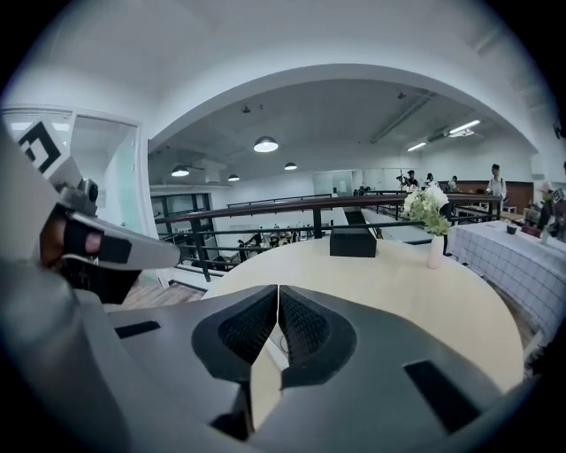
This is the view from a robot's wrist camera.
I need the actual distance from the spot at pixel (345, 129) to the spot at pixel (370, 128), not the on-screen one. Answer in metres. Roughly is fine. Return JSON.
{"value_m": 0.9}

I need the actual distance from the spot at pixel (182, 140) to the spot at pixel (188, 156), not the on-screen one. Answer in metres. Roughly is fine. Return JSON.
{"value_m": 1.1}

I need the actual distance from the spot at pixel (354, 109) to the spot at pixel (296, 251), not the on-screen one. Answer in metres. Roughly is fine. Return JSON.
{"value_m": 4.4}

Of the spot at pixel (296, 251) and the spot at pixel (354, 109), which one is farther from the camera? Return JSON.
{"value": "spot at pixel (354, 109)"}

What's the camera depth reading for the spot at pixel (169, 149) (metres)? Roughly is fine. Return JSON.
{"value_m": 3.2}

What depth would a depth sensor at the camera report for the spot at pixel (188, 156) (metres)? Roughly is fine. Return JSON.
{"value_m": 4.0}

